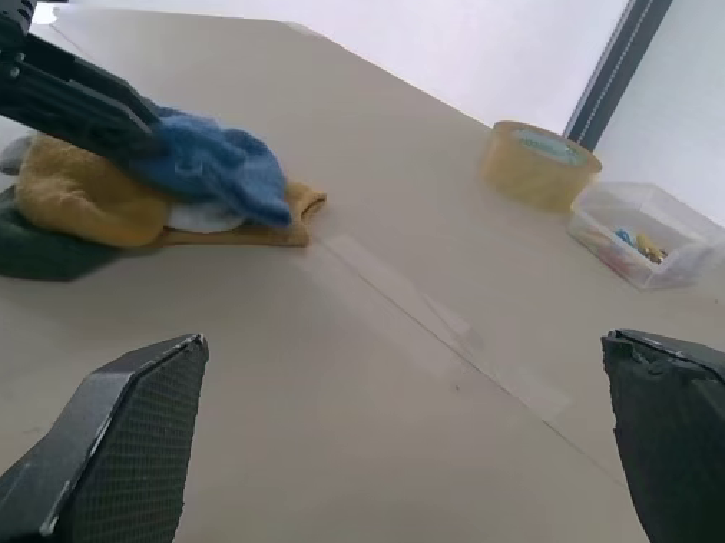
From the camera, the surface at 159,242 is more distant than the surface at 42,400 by 9.9 centimetres.
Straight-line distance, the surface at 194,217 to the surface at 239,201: 2.8 centimetres.
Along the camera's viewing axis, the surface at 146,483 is 7.2 centimetres out.
